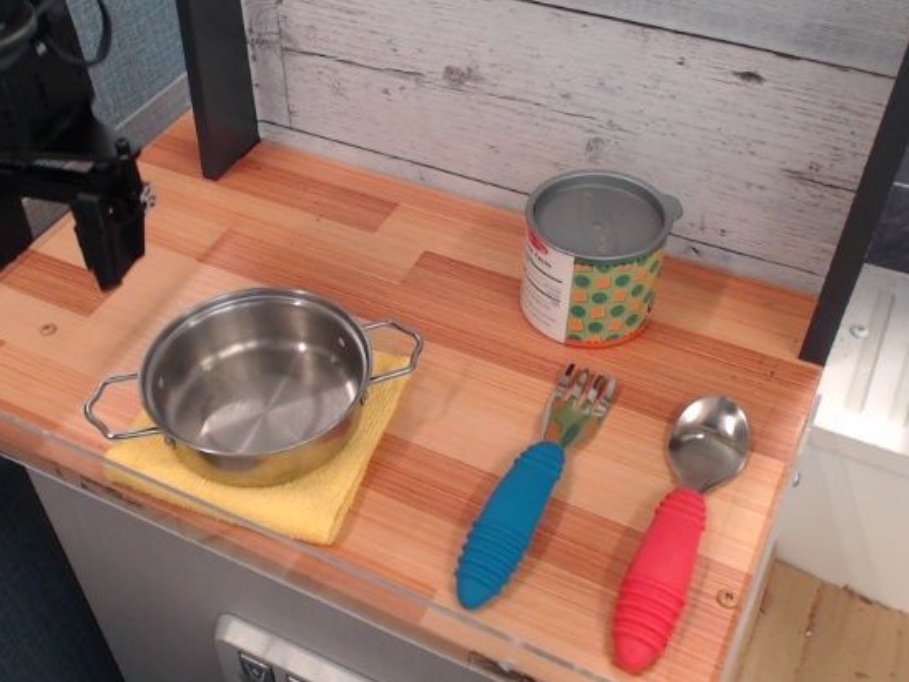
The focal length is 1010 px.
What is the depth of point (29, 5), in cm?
36.6
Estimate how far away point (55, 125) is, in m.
0.388
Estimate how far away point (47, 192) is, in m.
0.400
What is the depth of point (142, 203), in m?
0.391
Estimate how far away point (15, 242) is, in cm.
44.1
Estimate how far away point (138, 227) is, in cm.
41.9
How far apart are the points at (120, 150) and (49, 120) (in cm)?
3.3
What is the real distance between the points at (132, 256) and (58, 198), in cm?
4.0
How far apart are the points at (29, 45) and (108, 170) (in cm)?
5.2
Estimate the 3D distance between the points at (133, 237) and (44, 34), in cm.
8.8
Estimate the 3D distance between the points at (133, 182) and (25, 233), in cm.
8.8
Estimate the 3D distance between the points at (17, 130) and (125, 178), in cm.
4.2
